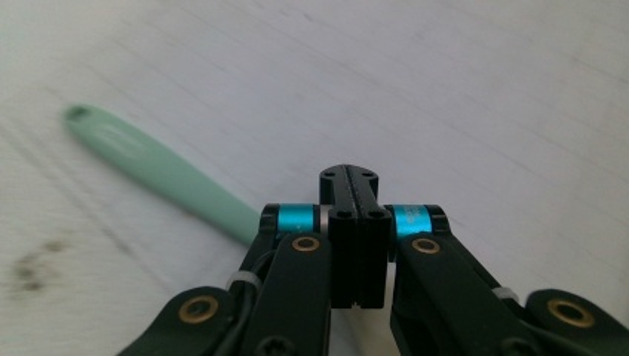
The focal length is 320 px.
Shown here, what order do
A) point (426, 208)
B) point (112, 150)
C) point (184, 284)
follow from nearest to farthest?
1. point (426, 208)
2. point (184, 284)
3. point (112, 150)

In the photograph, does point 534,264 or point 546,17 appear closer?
point 534,264

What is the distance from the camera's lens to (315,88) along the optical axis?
0.507ft

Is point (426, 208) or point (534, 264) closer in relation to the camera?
point (426, 208)

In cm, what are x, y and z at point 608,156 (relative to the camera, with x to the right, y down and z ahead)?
(12.9, -0.9, 13.9)

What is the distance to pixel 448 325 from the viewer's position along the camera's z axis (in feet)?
0.158

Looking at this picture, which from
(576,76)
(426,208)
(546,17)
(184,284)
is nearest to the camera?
(426,208)

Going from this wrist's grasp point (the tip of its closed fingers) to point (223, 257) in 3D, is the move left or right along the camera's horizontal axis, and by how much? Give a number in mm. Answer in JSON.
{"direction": "left", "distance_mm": 43}

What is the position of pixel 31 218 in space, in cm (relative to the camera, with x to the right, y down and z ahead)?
(-10.5, 1.6, 11.9)

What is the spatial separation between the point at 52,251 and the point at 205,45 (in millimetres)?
115

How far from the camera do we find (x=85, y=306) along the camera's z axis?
105 millimetres

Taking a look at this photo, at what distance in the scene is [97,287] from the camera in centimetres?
10.8

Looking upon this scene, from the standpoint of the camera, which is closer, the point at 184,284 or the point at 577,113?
the point at 184,284

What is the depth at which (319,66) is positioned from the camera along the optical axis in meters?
0.162

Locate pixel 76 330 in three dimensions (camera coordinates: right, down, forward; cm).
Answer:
(-7.6, 4.9, 10.2)

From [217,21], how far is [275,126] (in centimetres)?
8.0

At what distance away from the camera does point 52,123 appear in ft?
0.461

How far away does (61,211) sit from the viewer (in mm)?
121

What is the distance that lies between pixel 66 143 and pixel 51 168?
13 mm

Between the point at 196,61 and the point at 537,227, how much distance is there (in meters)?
0.169

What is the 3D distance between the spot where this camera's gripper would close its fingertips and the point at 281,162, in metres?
0.035

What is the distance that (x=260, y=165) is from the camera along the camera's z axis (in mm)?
134

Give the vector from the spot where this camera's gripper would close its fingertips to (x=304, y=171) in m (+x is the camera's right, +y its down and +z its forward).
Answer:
(-0.014, -0.009, 0.020)

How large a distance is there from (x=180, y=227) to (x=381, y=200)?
7.8 cm

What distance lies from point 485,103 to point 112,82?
0.179 metres

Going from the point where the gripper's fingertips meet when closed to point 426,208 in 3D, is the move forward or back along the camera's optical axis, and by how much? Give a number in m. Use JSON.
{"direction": "back", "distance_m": 0.028}

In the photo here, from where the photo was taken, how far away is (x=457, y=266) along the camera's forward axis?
0.062 metres
